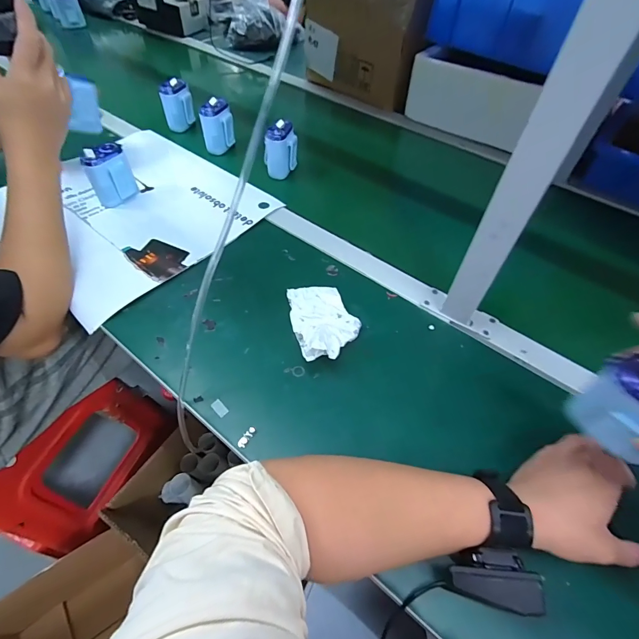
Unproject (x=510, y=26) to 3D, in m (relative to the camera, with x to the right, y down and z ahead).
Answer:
(0.350, -0.537, 0.666)

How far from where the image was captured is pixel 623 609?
12.88 inches

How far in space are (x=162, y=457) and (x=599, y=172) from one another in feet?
3.462

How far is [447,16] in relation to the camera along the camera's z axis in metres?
0.727

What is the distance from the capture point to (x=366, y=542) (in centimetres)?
28.0

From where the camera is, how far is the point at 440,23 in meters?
0.743

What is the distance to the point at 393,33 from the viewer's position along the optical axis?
764 millimetres

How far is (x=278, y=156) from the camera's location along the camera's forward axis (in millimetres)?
651

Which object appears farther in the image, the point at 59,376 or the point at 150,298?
the point at 59,376

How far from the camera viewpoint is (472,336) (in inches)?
18.67

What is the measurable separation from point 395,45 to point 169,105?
0.493 meters

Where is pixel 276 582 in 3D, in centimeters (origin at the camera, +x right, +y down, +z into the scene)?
(-2.6, 16.0, 22.0)

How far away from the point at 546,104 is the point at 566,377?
0.314m

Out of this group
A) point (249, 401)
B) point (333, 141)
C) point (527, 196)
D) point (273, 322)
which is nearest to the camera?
point (527, 196)

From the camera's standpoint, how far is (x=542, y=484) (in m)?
0.329

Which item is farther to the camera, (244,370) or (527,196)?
(244,370)

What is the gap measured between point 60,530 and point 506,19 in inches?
52.21

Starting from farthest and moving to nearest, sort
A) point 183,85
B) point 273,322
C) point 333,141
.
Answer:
point 333,141 → point 183,85 → point 273,322

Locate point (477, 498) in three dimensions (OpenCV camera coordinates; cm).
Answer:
(13.1, 14.8, 30.0)

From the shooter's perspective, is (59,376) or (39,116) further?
(59,376)

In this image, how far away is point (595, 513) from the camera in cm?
30.9

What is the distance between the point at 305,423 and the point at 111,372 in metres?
0.518

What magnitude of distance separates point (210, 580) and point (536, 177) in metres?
0.387
